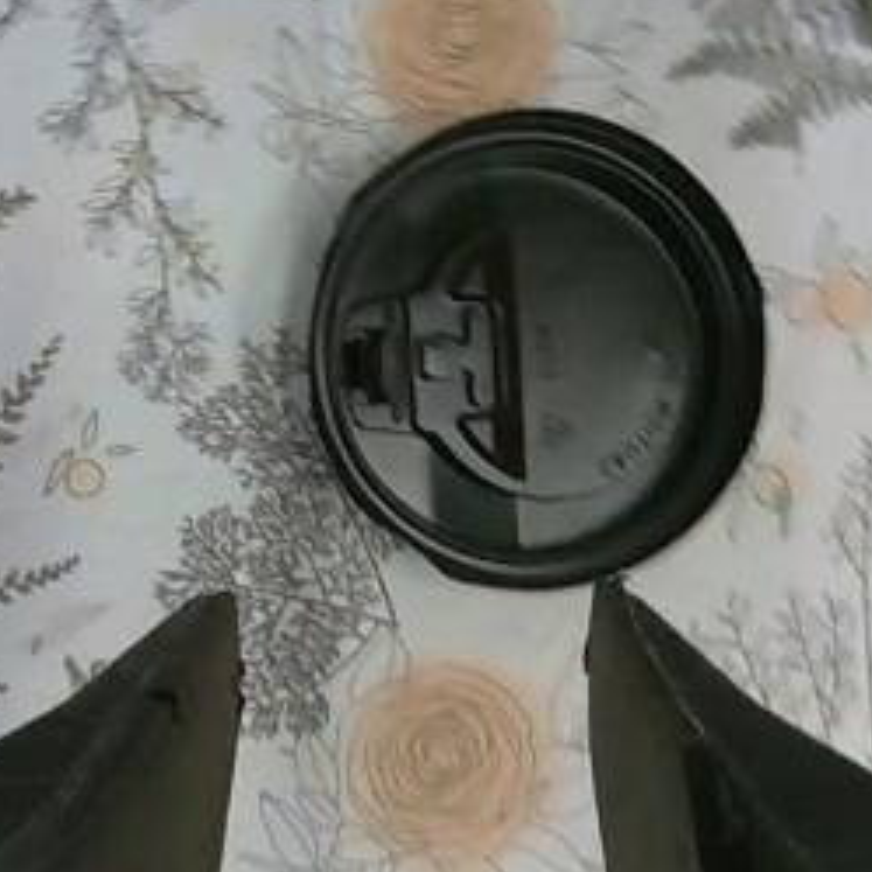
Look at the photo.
will need to grip the black lid @ column 537, row 334, how wide is it
Options: 5.5in | 2.2in | 8.7in | 3.5in
Answer:
3.5in
i need the depth for the black lid @ column 537, row 334
Options: 17.4in | 10.9in
Answer:
10.9in
